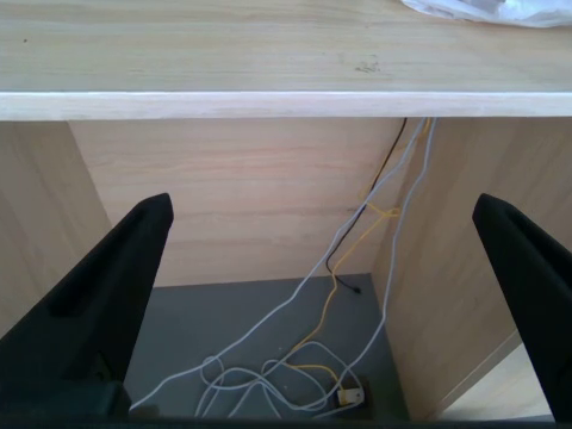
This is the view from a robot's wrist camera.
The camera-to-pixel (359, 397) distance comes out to 40.0 inches.
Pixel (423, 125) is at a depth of 33.4 inches.
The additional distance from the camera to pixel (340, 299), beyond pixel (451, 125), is 16.8 inches.
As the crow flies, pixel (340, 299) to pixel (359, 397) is 11.1 inches.
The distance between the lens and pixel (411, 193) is 36.4 inches.
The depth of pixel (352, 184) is 38.1 inches.
